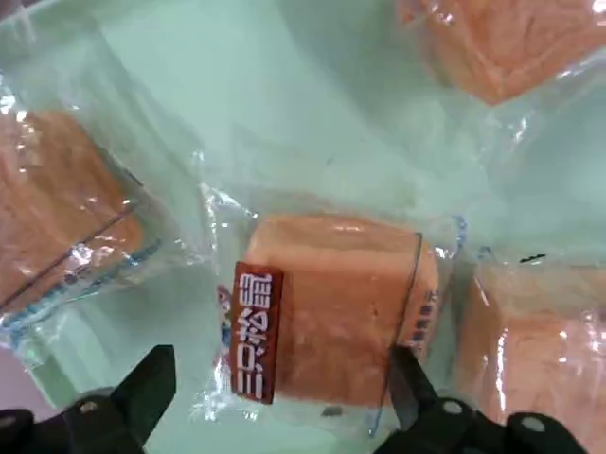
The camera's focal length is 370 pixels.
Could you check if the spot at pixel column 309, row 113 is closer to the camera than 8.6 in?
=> Yes.
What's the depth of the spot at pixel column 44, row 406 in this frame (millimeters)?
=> Close to 238 mm.
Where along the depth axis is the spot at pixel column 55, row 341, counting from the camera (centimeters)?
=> Looks like 21.9 cm.
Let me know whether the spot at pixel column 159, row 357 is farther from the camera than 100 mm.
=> Yes.
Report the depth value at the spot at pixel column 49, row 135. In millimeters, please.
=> Its depth is about 164 mm.
